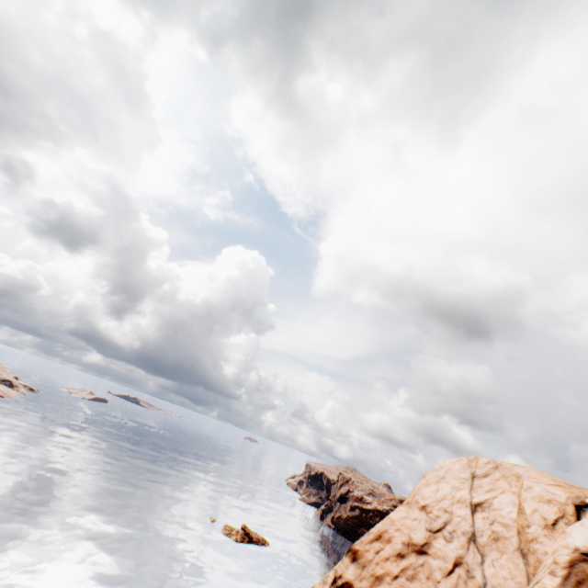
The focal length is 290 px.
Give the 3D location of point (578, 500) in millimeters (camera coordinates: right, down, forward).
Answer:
(25056, 18175, 25906)

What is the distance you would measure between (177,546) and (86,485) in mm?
24809

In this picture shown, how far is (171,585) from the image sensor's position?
1517 inches

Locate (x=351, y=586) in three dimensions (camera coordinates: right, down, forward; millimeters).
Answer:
(7367, 37542, 37719)

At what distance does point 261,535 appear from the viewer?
2603 inches

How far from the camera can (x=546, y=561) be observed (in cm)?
1698

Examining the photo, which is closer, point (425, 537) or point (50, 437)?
point (425, 537)

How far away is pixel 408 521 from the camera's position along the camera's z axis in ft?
131

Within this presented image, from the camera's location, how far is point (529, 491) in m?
29.2

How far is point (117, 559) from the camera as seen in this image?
39.7 metres

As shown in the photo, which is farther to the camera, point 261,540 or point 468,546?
point 261,540

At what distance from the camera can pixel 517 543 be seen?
2775cm

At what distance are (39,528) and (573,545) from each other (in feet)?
192

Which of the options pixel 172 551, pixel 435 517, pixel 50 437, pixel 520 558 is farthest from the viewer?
pixel 50 437

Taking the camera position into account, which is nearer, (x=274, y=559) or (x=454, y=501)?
(x=454, y=501)

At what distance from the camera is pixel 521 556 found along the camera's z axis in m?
26.8

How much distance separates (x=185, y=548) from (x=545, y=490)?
52.4m

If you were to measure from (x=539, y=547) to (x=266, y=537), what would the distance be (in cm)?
5857

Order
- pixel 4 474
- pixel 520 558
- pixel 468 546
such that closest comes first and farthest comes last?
1. pixel 520 558
2. pixel 468 546
3. pixel 4 474

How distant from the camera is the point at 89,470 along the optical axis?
2635 inches

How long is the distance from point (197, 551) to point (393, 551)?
32.8m

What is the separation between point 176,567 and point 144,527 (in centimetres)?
1171

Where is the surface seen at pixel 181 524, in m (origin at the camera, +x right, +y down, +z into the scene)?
(-21.89, 44.77, 57.19)
